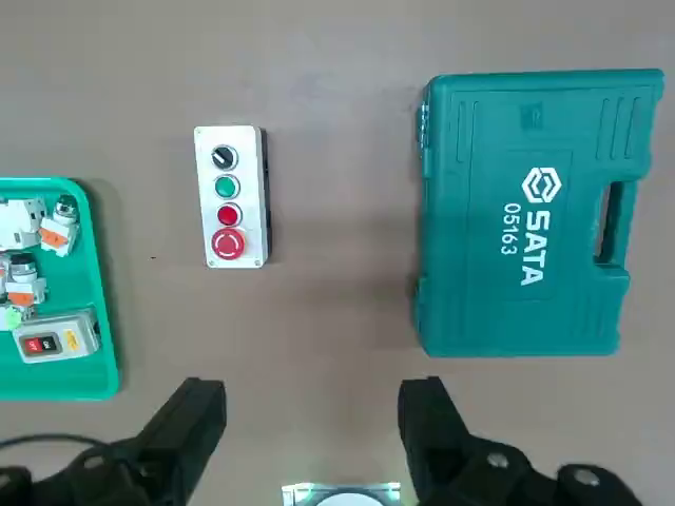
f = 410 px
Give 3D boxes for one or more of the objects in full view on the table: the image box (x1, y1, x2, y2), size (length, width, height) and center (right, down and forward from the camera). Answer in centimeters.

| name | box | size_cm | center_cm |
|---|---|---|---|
| green plastic tool case | [414, 70, 663, 356] | [33.6, 25.9, 7.2] | [23.1, -4.2, 51.1] |

